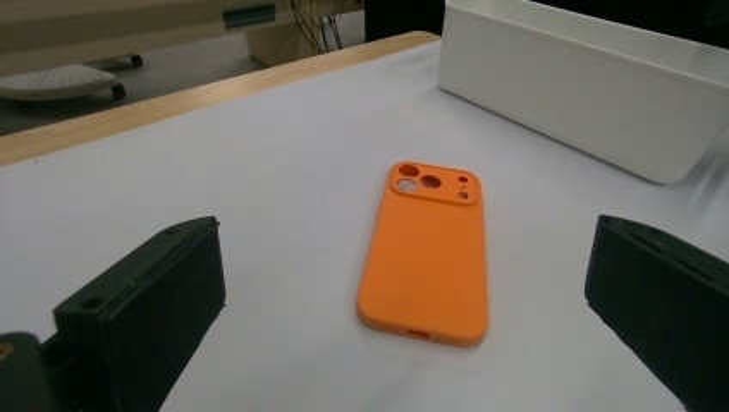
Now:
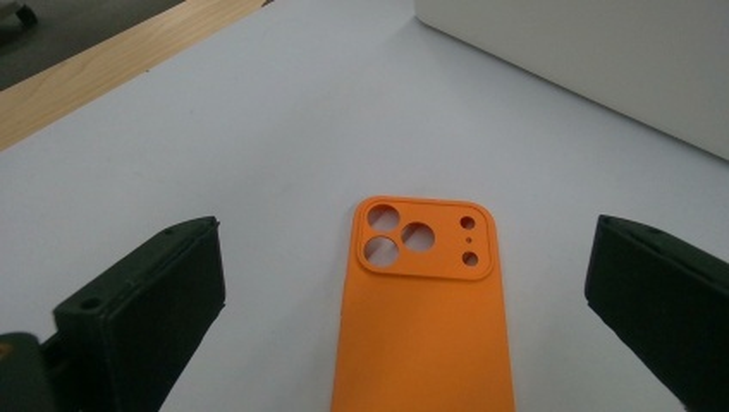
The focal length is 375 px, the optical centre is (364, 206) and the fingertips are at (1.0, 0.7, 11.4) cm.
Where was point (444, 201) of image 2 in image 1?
[449, 168]
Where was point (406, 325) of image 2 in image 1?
[419, 220]
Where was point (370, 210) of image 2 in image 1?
[400, 167]
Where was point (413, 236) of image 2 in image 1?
[427, 181]
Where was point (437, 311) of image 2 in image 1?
[439, 216]
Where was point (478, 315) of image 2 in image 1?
[466, 221]
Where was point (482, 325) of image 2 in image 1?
[468, 226]
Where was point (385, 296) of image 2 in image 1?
[407, 205]
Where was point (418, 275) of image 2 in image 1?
[429, 197]
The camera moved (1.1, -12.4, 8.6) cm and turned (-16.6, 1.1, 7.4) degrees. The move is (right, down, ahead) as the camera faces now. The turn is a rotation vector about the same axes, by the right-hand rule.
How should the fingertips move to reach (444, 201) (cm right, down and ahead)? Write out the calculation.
Same point in image 1: (449, 168)
Lens distortion: small
Corrected for the turn = (449, 168) rotated by (16.6, -1.1, -7.4) degrees = (435, 41)
Shift in y = 41 - 201 = -160 px
Pixels from centre = 41 - 206 = -165 px
Depth = (focal length × move down - pixels from centre × move ahead) / shift = (375 × (-12.4) - (-165) × 8.6) / (-160) = (-4650 - (-1419)) / (-160) = -3231 / (-160) = 20.2 cm
Right of the camera = (x - centre x) × depth / focal length = (444 - 364) × 20.2 / 375 = 4.3 cm
Down from the camera = (y - centre y) × depth / focal length = (201 - 206) × 20.2 / 375 = -0.3 cm
From the fingertips = (right, down, depth) - fingertips = (4.3, -0.3, 20.2) - (1.0, 0.7, 11.4) = (3.3, -1.0, 8.8) cm
Between the fingers? no
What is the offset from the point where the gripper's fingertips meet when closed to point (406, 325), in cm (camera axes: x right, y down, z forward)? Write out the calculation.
Same point in image 1: (419, 220)
Lens distortion: small
Corrected for the turn = (419, 220) rotated by (16.6, -1.1, -7.4) degrees = (408, 103)
Shift in y = 103 - 325 = -222 px
Pixels from centre = 103 - 206 = -103 px
Depth = (focal length × move down - pixels from centre × move ahead) / shift = (375 × (-12.4) - (-103) × 8.6) / (-222) = (-4650 - (-885.8)) / (-222) = -3764.2 / (-222) = 17.0 cm
Right of the camera = (x - centre x) × depth / focal length = (406 - 364) × 17.0 / 375 = 1.9 cm
Down from the camera = (y - centre y) × depth / focal length = (325 - 206) × 17.0 / 375 = 5.4 cm
From the fingertips = (right, down, depth) - fingertips = (1.9, 5.4, 17.0) - (1.0, 0.7, 11.4) = (0.9, 4.7, 5.6) cm
Between the fingers? no
